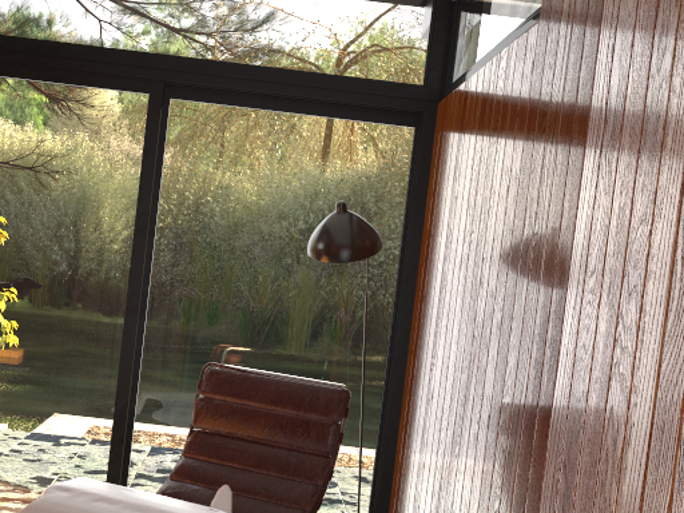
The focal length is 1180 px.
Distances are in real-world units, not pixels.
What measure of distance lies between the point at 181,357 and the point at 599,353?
2793 mm

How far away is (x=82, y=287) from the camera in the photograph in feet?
15.2

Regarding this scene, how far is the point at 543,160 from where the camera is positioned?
279cm

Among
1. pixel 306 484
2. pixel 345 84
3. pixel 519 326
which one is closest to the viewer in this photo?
pixel 519 326

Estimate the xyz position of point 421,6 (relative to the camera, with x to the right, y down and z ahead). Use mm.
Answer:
(310, -983, 4721)

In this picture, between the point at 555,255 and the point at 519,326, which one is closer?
the point at 555,255

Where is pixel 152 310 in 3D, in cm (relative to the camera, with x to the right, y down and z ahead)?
(-76, 22, 470)

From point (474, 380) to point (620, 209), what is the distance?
4.00 ft

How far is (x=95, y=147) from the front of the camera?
4638 mm

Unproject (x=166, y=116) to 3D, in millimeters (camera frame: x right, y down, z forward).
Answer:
(-697, -553, 4693)

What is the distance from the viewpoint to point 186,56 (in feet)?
15.2

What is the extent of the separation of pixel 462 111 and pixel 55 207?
5.46 ft

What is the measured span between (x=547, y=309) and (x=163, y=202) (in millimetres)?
2440

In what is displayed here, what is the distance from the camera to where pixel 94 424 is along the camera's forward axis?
464cm

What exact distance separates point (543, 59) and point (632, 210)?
94 centimetres

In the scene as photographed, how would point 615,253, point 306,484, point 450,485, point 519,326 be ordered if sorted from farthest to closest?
point 306,484 → point 450,485 → point 519,326 → point 615,253

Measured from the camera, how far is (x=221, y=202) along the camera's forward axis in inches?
186

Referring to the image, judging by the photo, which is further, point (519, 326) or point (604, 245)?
point (519, 326)

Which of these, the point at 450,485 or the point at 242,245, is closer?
the point at 450,485

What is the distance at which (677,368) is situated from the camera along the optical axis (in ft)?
5.76

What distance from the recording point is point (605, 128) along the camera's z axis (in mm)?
2297

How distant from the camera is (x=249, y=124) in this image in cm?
472

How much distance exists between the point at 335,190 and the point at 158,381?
1044 mm
